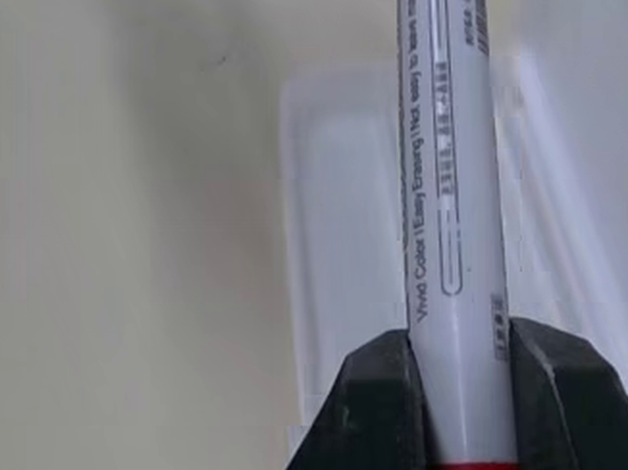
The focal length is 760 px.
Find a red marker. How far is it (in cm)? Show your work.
Location: (449, 170)
Endpoints: (408, 299), (506, 292)
Size in the image = sqrt((506 - 408)^2 + (299 - 292)^2) = 98 px
Physical size ≈ 1.3 cm
Distance from the camera = focal length * physical size / size in the image = 760 * 1.3 / 98 = 10.1 cm
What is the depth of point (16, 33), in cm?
30.1
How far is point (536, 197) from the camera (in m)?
0.251
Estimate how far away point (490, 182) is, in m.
0.104
